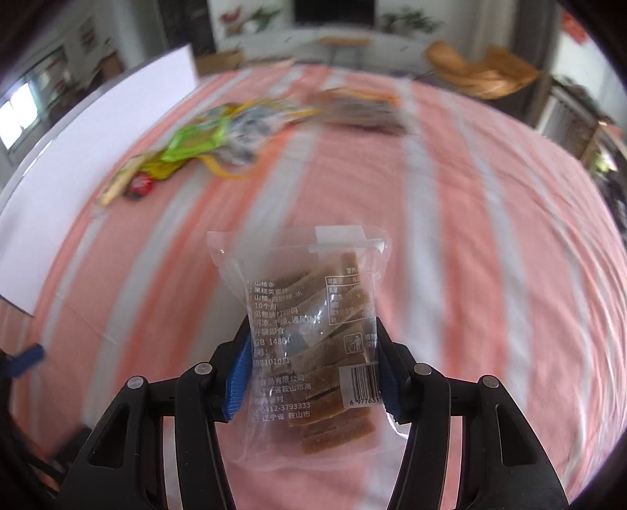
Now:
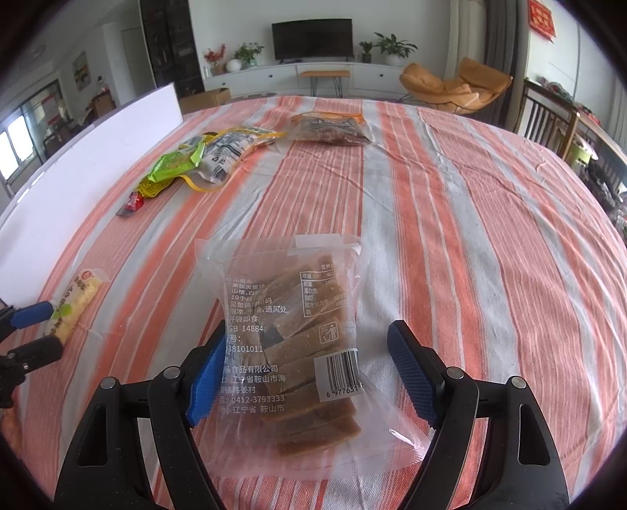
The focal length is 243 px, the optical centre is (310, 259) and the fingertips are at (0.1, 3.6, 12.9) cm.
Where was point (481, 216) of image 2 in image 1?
[515, 235]
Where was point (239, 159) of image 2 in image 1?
[266, 139]
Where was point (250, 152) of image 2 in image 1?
[279, 132]
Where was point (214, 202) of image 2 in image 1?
[239, 189]
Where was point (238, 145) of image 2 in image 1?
[265, 122]
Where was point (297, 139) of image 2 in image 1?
[332, 120]
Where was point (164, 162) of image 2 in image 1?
[181, 139]
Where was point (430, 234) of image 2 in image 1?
[468, 251]
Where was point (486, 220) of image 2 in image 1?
[519, 240]
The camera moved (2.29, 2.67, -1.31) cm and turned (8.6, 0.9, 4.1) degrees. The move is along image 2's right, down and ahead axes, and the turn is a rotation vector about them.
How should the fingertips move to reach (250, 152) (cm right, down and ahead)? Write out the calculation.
Same point in image 1: (279, 132)
Lens distortion: too large to triangulate
Depth ≈ 25.0 cm
Right of the camera ≈ -6.7 cm
Down from the camera ≈ -12.0 cm
From the fingertips = (right, down, depth) - fingertips = (-6.7, -12.0, 25.0) - (0.1, 3.6, 12.9) = (-6.8, -15.6, 12.1) cm
Is that point where the fingertips would close? no
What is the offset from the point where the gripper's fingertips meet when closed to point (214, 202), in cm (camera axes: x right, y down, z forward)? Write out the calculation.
Same point in image 1: (239, 189)
Lens distortion: small
With the camera's turn undone = (239, 189) rotated by (-8.6, -0.9, -4.1) degrees = (234, 232)
Parallax in y = 232 - 202 = 30 px
Pixels from centre = 232 - 259 = -27 px
Depth = (focal length * move down - pixels from centre * move ahead) / parallax = (243 * 2.67 - (-27) * (-1.31)) / 30 = (648.81 - 35.37) / 30 = 613.44 / 30 = 20.4 cm
Right of the camera ≈ -8.8 cm
Down from the camera ≈ -5.2 cm
From the fingertips = (right, down, depth) - fingertips = (-8.8, -5.2, 20.4) - (0.1, 3.6, 12.9) = (-8.9, -8.8, 7.5) cm
Is that point where the fingertips would close? no
